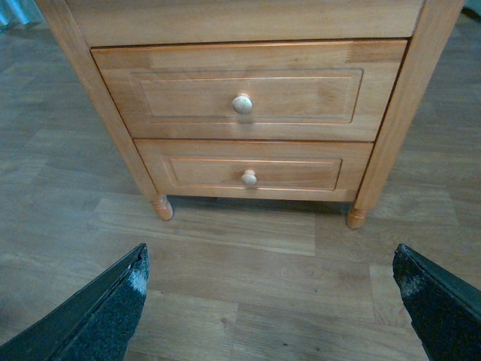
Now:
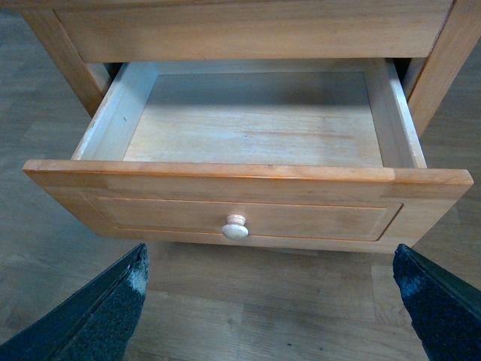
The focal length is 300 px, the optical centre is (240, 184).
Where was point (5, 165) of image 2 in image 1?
[7, 168]
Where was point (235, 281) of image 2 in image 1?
[230, 280]
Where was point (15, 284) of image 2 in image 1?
[6, 282]
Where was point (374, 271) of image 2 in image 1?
[373, 270]
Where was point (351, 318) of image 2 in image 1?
[349, 318]
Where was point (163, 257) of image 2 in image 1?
[158, 256]
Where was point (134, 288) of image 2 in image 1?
on the gripper
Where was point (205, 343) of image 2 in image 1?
[197, 342]
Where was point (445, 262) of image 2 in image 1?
[445, 263]
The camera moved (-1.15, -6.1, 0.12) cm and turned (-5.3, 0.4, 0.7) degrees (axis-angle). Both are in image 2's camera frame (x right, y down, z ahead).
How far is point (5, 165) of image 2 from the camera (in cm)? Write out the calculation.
Same point in image 1: (7, 168)
Lens distortion: small
With the camera's turn undone = (7, 168) rotated by (5.3, -0.4, -0.7) degrees = (1, 143)
Parallax in y = 143 - 165 = -22 px
Pixels from centre = 143 - 184 = -41 px
Depth = (focal length · move down - pixels from centre · move ahead) / parallax = (300 · (-6.1) - (-41) · 0.12) / (-22) = (-1830 - (-4.92)) / (-22) = -1825.08 / (-22) = 83.0 cm
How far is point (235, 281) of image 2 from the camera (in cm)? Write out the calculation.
Same point in image 1: (230, 280)
Lens distortion: small
With the camera's turn undone = (230, 280) rotated by (5.3, -0.4, -0.7) degrees = (229, 250)
Parallax in y = 250 - 281 = -31 px
Pixels from centre = 250 - 184 = 66 px
Depth = (focal length · move down - pixels from centre · move ahead) / parallax = (300 · (-6.1) - 66 · 0.12) / (-31) = (-1830 - 7.92) / (-31) = -1837.92 / (-31) = 59.3 cm
